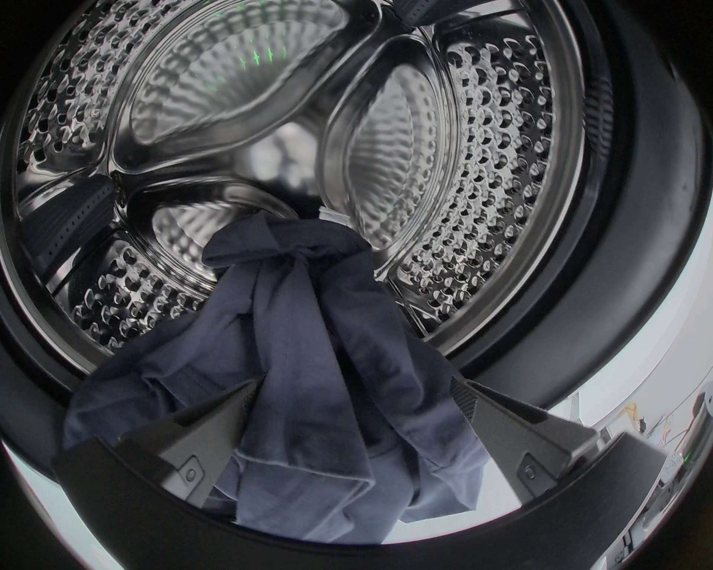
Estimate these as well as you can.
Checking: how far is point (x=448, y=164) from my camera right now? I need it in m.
0.255
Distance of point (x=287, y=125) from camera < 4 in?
no
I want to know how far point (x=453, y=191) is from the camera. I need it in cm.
26.5
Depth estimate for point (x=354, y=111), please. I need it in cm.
17.6
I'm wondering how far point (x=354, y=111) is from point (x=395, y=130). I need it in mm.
72
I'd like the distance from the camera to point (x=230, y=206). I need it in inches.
8.4
